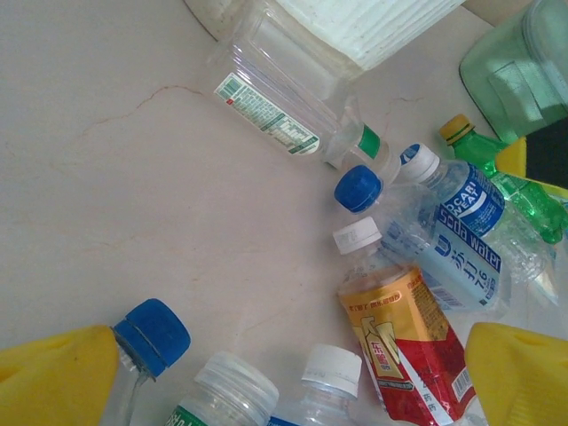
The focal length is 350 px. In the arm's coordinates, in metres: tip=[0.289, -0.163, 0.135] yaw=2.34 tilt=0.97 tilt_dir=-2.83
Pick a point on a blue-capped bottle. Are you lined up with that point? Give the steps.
Blue-capped bottle: at (153, 337)
Spot straight below the gripper: (195, 347)
Gap right in the image ≈ -0.019 m
Gap up in the image ≈ 0.005 m
Image right, in the arm's axes = (cos(yaw), sin(yaw)) = (cos(2.34), sin(2.34)) = (-0.696, 0.718)
Image up, in the arm's axes = (-sin(yaw), cos(yaw)) = (-0.718, -0.696)
Move = gap right × image right + gap up × image up = -0.019 × (-0.696, 0.718) + 0.005 × (-0.718, -0.696) = (0.010, -0.017) m
Goal = tip + move = (0.289, -0.163) + (0.010, -0.017) = (0.299, -0.180) m
Length of the move = √(0.010² + (-0.017)²) = 0.01972 m
Lined up (within 0.02 m)? 0.01972 < 0.02, so yes
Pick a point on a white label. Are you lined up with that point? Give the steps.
White label: at (237, 93)
Spot straight below the gripper: (195, 347)
Gap right in the image ≈ 0.013 m
Gap up in the image ≈ 0.147 m
Image right, in the arm's axes = (cos(yaw), sin(yaw)) = (cos(2.34), sin(2.34)) = (-0.696, 0.718)
Image up, in the arm's axes = (-sin(yaw), cos(yaw)) = (-0.718, -0.696)
Move = gap right × image right + gap up × image up = 0.013 × (-0.696, 0.718) + 0.147 × (-0.718, -0.696) = (-0.115, -0.093) m
Goal = tip + move = (0.289, -0.163) + (-0.115, -0.093) = (0.174, -0.256) m
Length of the move = √((-0.115)² + (-0.093)²) = 0.148 m
Lined up (within 0.02 m)? 0.148 ≥ 0.02, so no
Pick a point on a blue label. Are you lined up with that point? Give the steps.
Blue label: at (477, 203)
Spot straight below the gripper: (195, 347)
Gap right in the image ≈ 0.215 m
Gap up in the image ≈ 0.109 m
Image right, in the arm's axes = (cos(yaw), sin(yaw)) = (cos(2.34), sin(2.34)) = (-0.696, 0.718)
Image up, in the arm's axes = (-sin(yaw), cos(yaw)) = (-0.718, -0.696)
Move = gap right × image right + gap up × image up = 0.215 × (-0.696, 0.718) + 0.109 × (-0.718, -0.696) = (-0.228, 0.079) m
Goal = tip + move = (0.289, -0.163) + (-0.228, 0.079) = (0.061, -0.084) m
Length of the move = √((-0.228)² + 0.079²) = 0.241 m
Lined up (within 0.02 m)? 0.241 ≥ 0.02, so no
